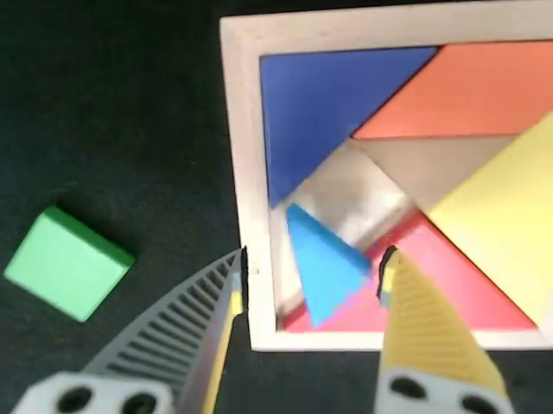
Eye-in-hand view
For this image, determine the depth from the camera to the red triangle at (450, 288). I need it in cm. 14.3 centimetres
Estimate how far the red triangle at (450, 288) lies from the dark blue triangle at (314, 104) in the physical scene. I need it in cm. 8.4 centimetres
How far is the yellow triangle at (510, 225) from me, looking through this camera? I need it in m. 0.134 metres
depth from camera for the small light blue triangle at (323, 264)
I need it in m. 0.133 metres
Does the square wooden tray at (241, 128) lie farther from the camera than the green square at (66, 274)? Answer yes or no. no
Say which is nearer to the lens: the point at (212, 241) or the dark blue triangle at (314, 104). the dark blue triangle at (314, 104)
